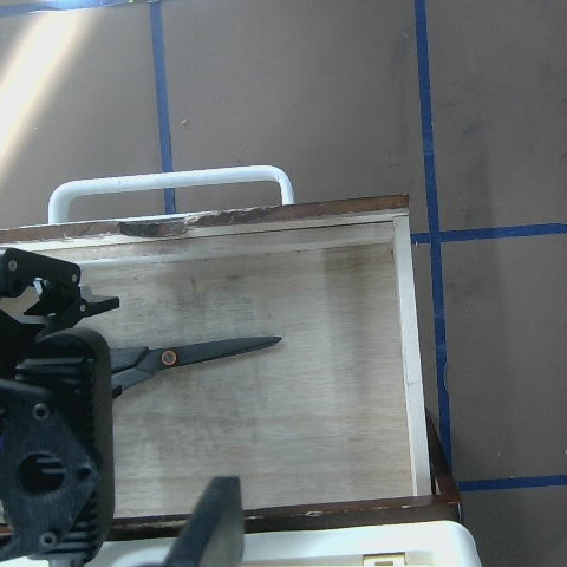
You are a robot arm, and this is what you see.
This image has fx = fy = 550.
The white bar handle near 71,189: how far above or below the gripper axis, as the wrist camera sees it? Measure in inches. 3.9 inches up in the tool frame.
For alignment with the white bar handle near 71,189, would you move the gripper left or right? From what I can see, left.
side-to-side offset of the scissors near 134,365 from fingertips
Measure in inches. Looks like 6.9 inches to the left.
How much farther forward along the gripper's pointing direction is the scissors near 134,365 than the fingertips? Measure in inches. 8.8 inches along the approach axis.
